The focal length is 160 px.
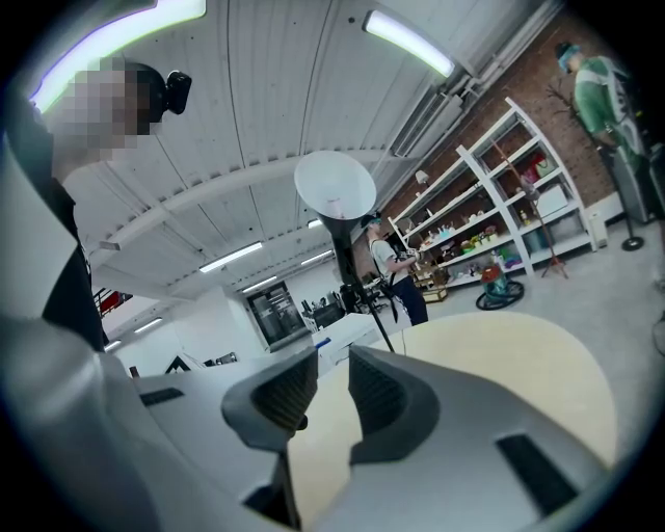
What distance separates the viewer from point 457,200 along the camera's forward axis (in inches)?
74.91

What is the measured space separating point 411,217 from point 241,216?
3.472 m

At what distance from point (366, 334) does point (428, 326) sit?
625mm

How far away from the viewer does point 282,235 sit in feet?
11.522

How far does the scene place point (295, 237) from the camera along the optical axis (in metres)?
3.855

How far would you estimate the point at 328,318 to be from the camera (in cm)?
257.0

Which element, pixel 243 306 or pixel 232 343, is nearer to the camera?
pixel 232 343

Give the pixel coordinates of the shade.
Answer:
(335, 185)

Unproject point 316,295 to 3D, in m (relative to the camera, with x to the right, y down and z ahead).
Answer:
(-0.647, 0.829, 4.969)

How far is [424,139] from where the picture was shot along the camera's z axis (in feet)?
6.345

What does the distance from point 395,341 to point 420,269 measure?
2.736 metres

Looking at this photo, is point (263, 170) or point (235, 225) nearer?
point (263, 170)

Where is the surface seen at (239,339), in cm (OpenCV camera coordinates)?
(-258.3, 184.9, 359.5)

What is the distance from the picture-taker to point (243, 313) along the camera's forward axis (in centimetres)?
436.6

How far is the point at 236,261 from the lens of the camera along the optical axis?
333.7 cm

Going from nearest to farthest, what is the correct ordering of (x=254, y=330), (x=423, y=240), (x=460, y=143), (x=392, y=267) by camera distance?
(x=392, y=267) → (x=460, y=143) → (x=423, y=240) → (x=254, y=330)

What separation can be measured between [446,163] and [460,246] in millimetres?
1535

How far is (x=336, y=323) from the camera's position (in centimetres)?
184.9
